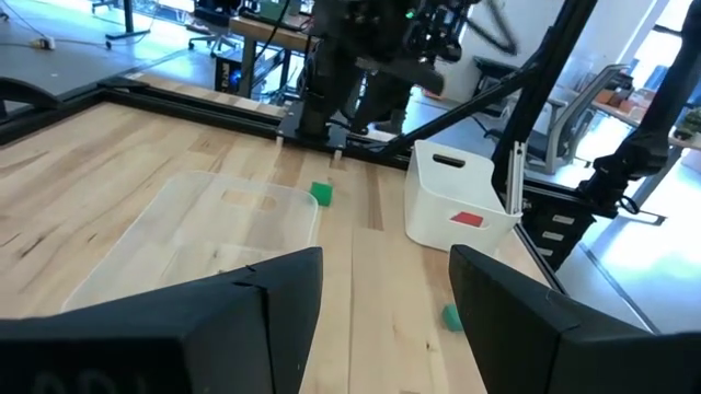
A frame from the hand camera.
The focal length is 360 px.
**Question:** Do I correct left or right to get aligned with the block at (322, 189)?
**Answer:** left

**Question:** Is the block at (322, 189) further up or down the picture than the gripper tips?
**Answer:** up

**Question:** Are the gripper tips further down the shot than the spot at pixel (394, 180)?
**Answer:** yes

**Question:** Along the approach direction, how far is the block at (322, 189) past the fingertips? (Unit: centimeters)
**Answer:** 38.5 centimeters

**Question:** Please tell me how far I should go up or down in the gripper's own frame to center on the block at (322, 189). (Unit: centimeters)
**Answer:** 10.3 centimeters down

